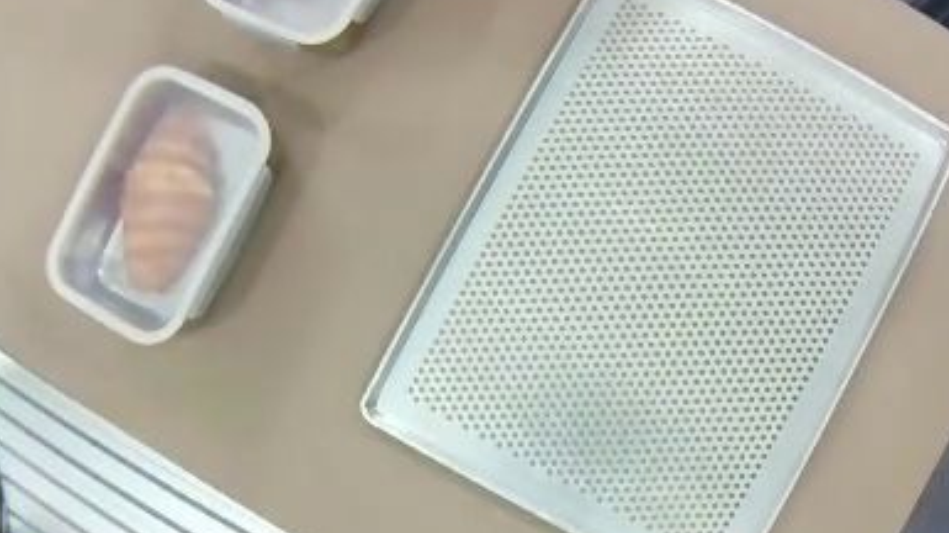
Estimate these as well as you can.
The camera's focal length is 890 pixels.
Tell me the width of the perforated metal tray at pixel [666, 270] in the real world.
I'd say 30.9 cm.

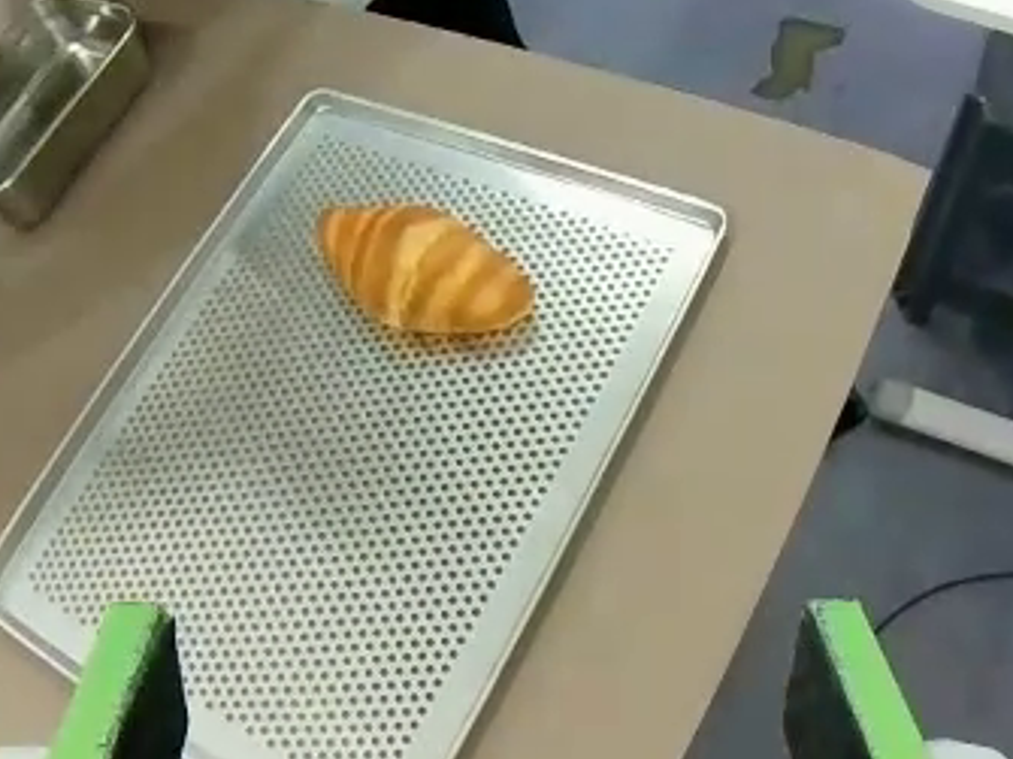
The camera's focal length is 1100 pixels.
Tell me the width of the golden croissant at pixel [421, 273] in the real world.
I'd say 7.6 cm.

